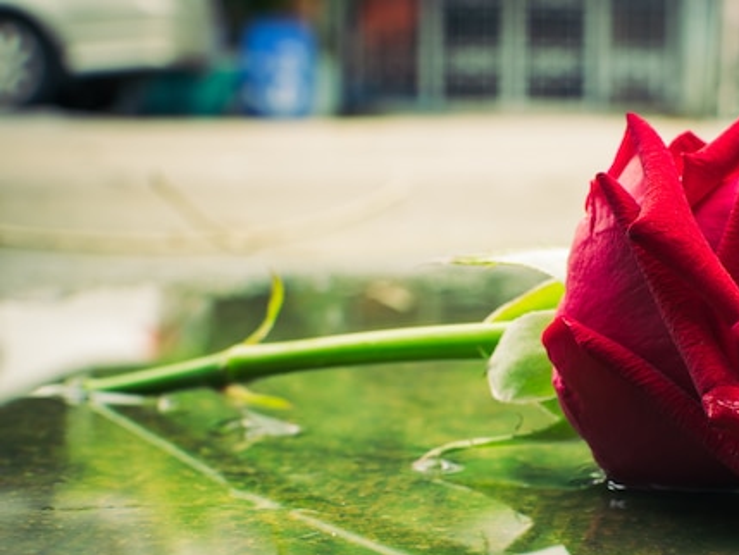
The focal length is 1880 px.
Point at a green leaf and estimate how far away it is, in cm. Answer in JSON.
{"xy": [527, 259], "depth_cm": 35.1}
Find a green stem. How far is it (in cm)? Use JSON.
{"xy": [310, 357], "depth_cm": 38.3}
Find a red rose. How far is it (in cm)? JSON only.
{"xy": [729, 314], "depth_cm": 29.5}
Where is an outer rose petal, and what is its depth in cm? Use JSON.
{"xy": [650, 424], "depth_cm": 32.0}
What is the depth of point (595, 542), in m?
0.317
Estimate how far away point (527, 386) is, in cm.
34.0
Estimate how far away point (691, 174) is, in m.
0.316
